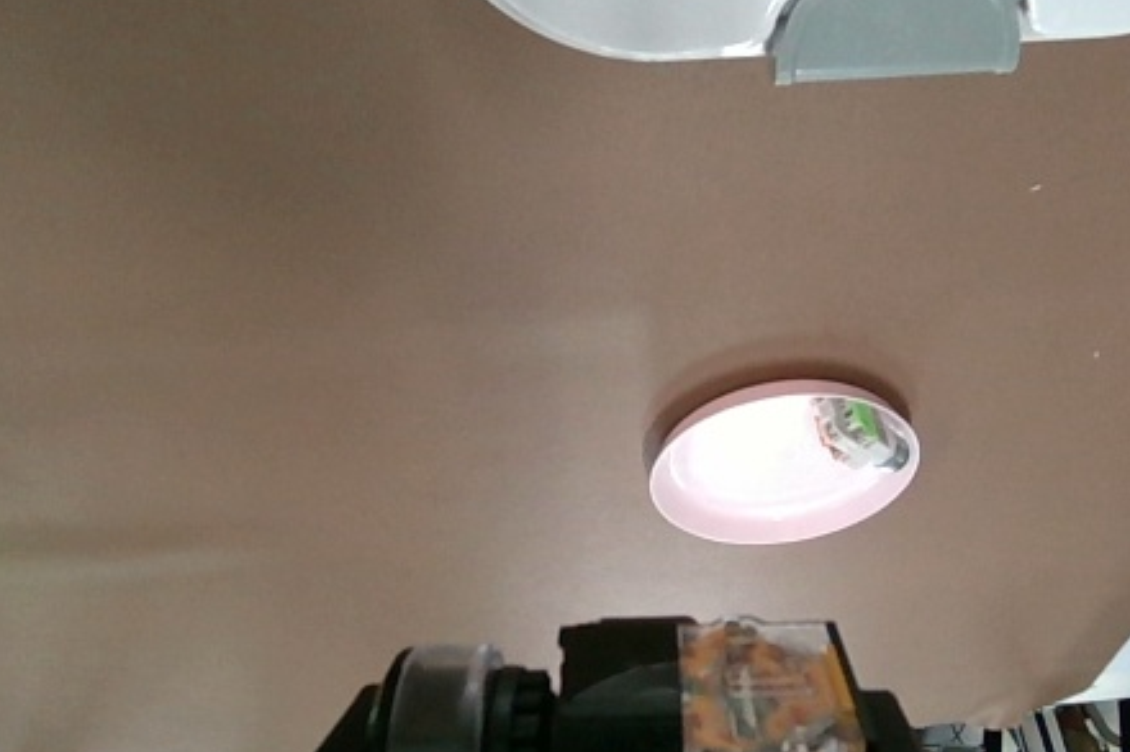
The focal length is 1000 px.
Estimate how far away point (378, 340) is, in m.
0.554
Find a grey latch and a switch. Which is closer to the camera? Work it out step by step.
Grey latch: at (895, 21), depth ≈ 24.8 cm
Switch: at (764, 727), depth ≈ 13.0 cm
Depths: 13.0 < 24.8
Answer: switch
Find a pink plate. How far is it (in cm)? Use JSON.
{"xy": [735, 481], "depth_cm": 69.3}
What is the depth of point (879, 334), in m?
0.594
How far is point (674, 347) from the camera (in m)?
0.585
